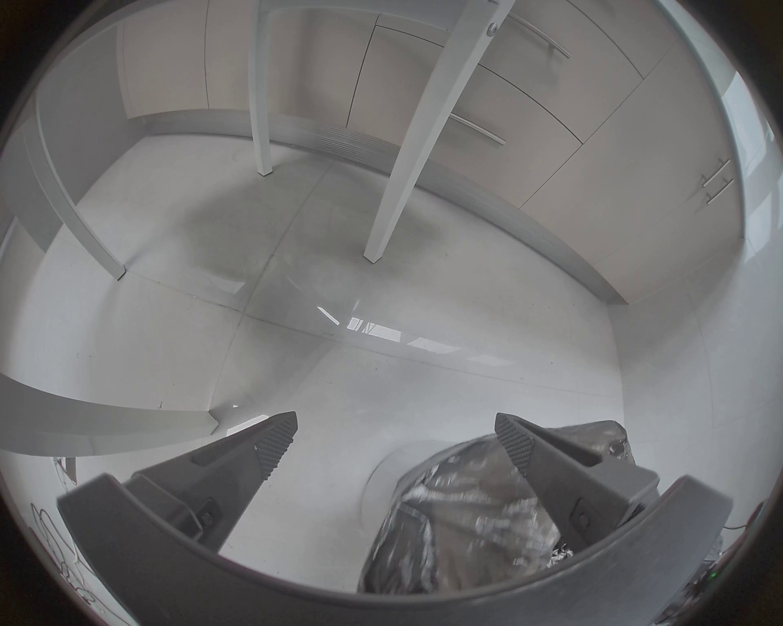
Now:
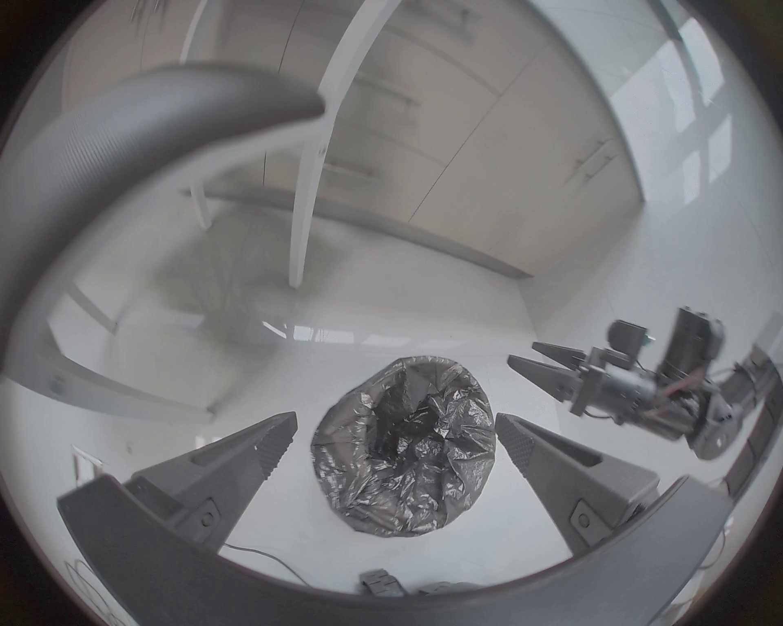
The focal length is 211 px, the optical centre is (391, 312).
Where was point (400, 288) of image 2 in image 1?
[500, 290]
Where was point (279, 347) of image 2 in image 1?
[333, 345]
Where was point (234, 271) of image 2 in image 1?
[290, 227]
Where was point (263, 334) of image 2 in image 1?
[314, 320]
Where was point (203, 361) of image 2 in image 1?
[221, 341]
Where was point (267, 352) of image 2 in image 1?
[314, 347]
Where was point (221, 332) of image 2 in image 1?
[255, 304]
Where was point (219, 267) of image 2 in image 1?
[271, 219]
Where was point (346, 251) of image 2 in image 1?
[439, 230]
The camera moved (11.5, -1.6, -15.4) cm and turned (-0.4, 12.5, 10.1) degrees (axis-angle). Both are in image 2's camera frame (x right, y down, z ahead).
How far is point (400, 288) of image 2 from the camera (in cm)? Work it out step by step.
Match in image 1: (500, 290)
Lens distortion: too large to triangulate
Depth by eye ~ 67.7 cm
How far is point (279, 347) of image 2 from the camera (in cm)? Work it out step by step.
Match in image 1: (333, 345)
Lens distortion: too large to triangulate
Depth by eye ~ 44.0 cm
